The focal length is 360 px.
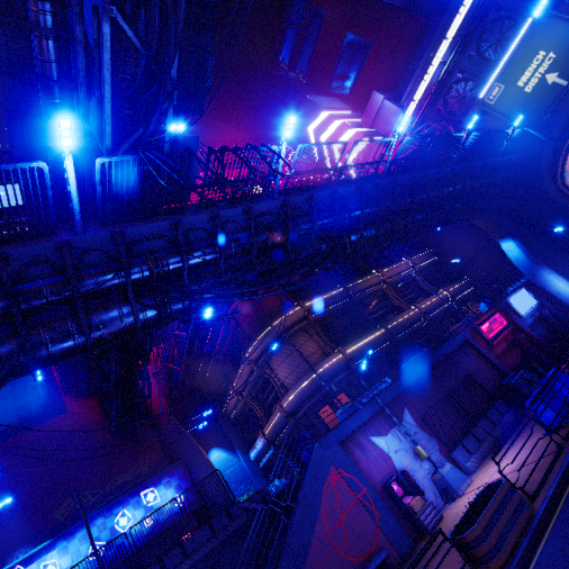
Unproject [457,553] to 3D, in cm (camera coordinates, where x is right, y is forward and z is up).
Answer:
(474, 1065, -743)

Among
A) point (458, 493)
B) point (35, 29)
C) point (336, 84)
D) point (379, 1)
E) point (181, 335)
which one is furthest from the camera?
point (336, 84)

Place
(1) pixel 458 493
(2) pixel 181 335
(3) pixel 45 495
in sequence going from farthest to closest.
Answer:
(2) pixel 181 335
(3) pixel 45 495
(1) pixel 458 493

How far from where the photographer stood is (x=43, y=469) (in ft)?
74.2

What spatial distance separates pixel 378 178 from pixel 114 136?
518 inches

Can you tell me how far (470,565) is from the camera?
8368mm

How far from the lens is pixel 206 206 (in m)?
12.7

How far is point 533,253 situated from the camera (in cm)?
2969

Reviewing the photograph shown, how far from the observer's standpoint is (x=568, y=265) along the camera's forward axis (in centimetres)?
3078

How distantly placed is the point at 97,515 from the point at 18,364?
669 inches

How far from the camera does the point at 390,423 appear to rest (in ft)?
56.9

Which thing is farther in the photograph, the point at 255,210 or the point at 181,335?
the point at 181,335

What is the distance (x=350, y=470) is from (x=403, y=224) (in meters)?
13.3

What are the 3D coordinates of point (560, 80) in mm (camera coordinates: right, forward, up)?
(21801, 29175, 16251)

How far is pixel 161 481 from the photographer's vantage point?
2373 centimetres

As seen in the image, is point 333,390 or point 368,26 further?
point 368,26

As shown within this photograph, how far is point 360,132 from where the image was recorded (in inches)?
1762

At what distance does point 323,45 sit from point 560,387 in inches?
2264

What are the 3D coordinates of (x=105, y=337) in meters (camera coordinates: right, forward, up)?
(-5.66, 11.09, -1.67)

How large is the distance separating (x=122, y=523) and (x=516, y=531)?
2145 cm

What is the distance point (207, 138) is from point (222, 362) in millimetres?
59864

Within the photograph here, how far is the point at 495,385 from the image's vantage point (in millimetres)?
21266

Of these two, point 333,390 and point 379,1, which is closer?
point 333,390
